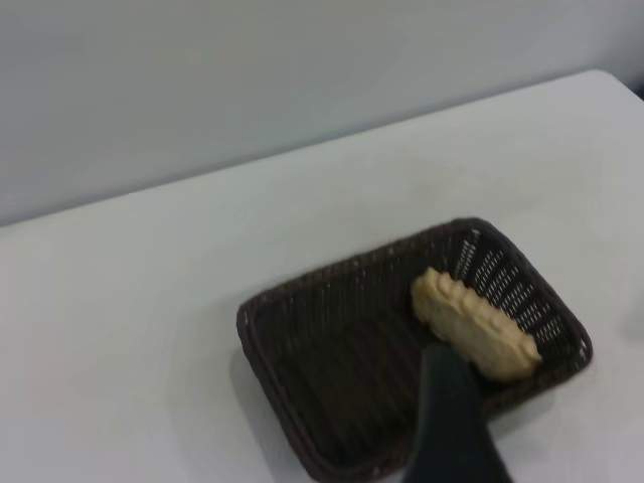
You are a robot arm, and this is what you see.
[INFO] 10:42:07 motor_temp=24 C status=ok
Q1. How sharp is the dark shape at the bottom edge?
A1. Blurry and out of focus

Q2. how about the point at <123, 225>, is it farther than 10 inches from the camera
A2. yes

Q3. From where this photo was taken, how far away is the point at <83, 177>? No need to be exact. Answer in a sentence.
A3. The depth of the point at <83, 177> is 29 inches.

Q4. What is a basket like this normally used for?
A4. Holding or serving items

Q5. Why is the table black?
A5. The table isn't black; it is white.

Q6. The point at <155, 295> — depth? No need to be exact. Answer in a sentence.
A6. The camera's distance to the point at <155, 295> comes out to 27 inches.

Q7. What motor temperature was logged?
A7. The logged motor temperature was 24 C.

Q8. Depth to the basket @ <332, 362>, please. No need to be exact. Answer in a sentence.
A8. The basket @ <332, 362> sits 25 inches from the camera.

